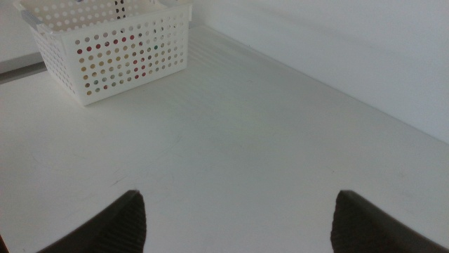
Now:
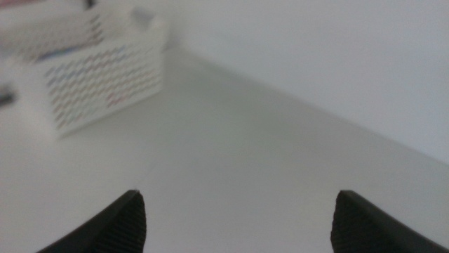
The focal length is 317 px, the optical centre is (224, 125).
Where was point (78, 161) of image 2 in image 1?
[101, 131]
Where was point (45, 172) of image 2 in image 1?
[70, 139]
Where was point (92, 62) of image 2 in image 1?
[119, 34]
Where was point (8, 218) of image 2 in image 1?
[34, 181]
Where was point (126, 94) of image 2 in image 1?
[149, 69]
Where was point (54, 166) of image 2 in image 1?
[79, 134]
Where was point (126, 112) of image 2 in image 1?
[149, 87]
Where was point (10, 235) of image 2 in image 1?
[36, 196]
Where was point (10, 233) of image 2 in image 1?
[36, 194]
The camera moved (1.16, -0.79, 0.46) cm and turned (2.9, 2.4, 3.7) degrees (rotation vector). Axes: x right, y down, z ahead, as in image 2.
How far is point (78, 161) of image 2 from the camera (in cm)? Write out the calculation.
Same point in image 1: (101, 131)
Lens distortion: small
With the camera's turn undone = (101, 131) rotated by (-2.9, -2.4, -3.7) degrees = (86, 156)
Disparity in x = 86 - 78 = 8 px, too small to triangulate
Depth by eye ≈ 52.5 cm
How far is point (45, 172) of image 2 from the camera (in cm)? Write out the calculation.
Same point in image 1: (70, 139)
Lens distortion: small
With the camera's turn undone = (70, 139) rotated by (-2.9, -2.4, -3.7) degrees = (54, 166)
Disparity in x = 54 - 45 = 9 px, too small to triangulate
Depth by eye ≈ 50.3 cm
